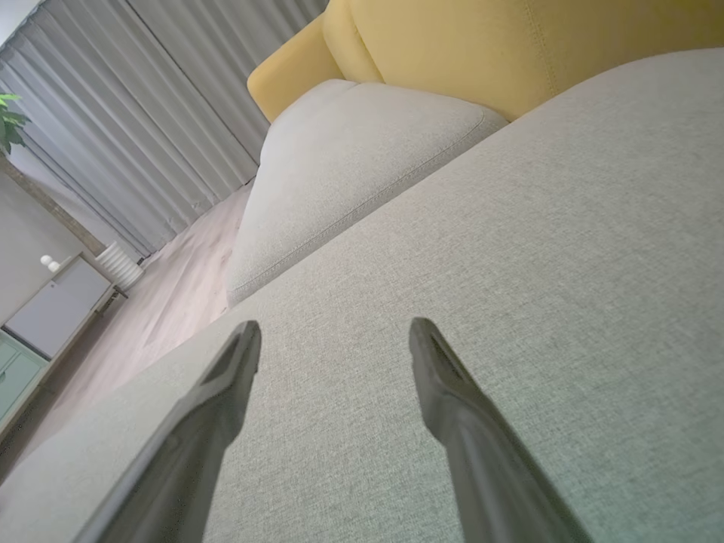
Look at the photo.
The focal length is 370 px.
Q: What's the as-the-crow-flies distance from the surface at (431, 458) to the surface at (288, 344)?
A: 0.157 metres
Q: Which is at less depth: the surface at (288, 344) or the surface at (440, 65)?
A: the surface at (288, 344)
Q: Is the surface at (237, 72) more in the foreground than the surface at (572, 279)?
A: no
